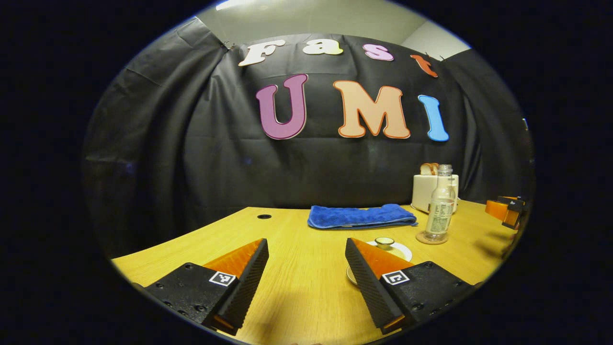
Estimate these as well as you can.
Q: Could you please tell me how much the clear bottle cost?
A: Sorry, I can't tell from the photo.
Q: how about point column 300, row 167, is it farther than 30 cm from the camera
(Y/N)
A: Y
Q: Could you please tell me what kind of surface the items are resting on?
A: A light wooden table.
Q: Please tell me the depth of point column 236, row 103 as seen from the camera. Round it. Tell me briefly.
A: It's 61 cm away.
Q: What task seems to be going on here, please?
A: The gripper seems to be approaching the items on the table, perhaps to pick one up, though the exact task isn't clear.
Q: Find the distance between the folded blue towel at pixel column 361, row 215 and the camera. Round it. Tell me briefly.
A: 41 cm.
